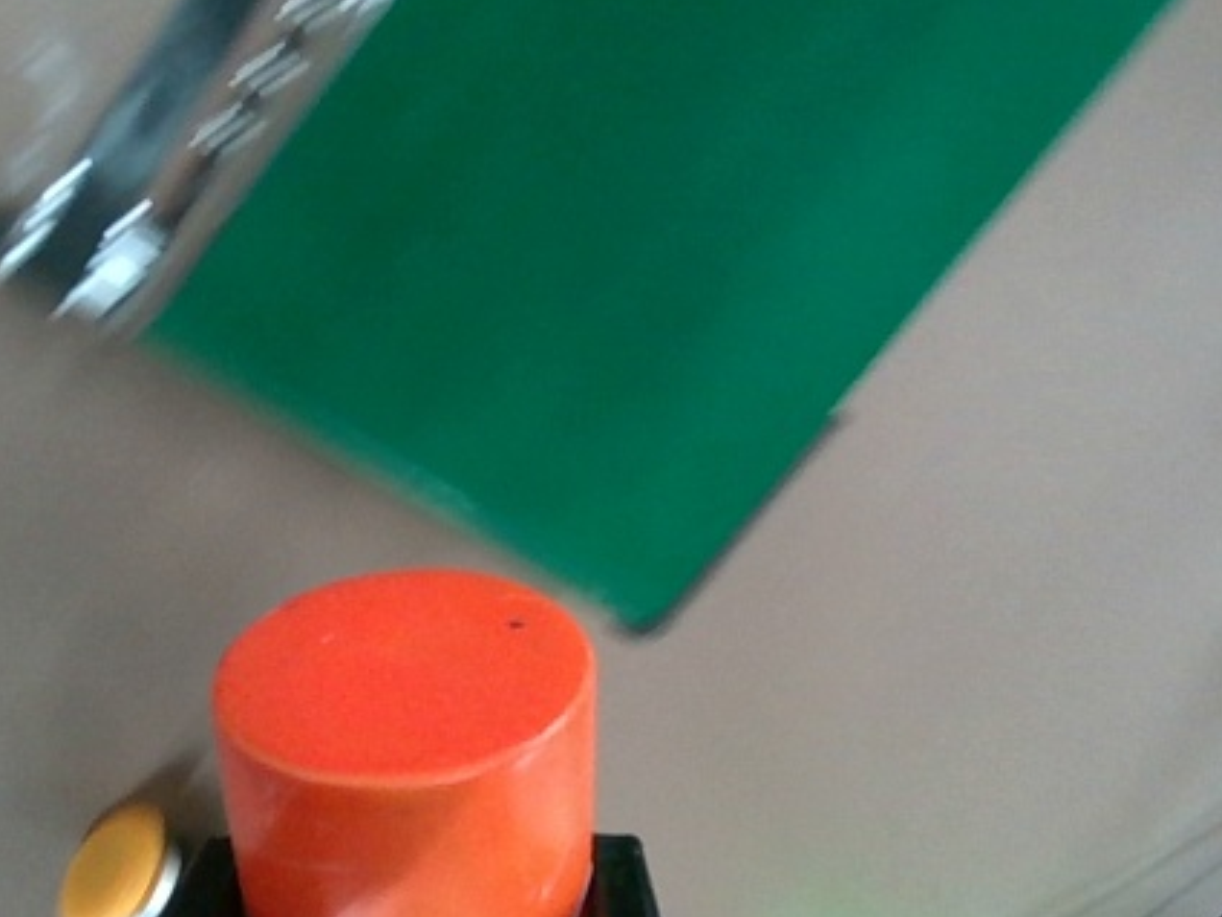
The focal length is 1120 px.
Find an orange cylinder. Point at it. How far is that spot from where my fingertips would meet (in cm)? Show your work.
Where the fingertips would meet: at (423, 896), depth ≈ 16.4 cm
Orange cylinder: at (404, 713), depth ≈ 11.9 cm
Forward = object depth - fingertip depth = 11.9 - 16.4 = -4.5 cm
Right of the fingertips ≈ 0.1 cm
Down from the fingertips ≈ -3.7 cm
Straight-line distance = √(forward² + right² + down²) = √((-4.5)² + 0.1² + (-3.7)²) = 5.8 cm
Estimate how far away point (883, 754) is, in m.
0.455
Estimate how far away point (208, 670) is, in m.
0.334
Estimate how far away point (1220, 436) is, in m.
0.440
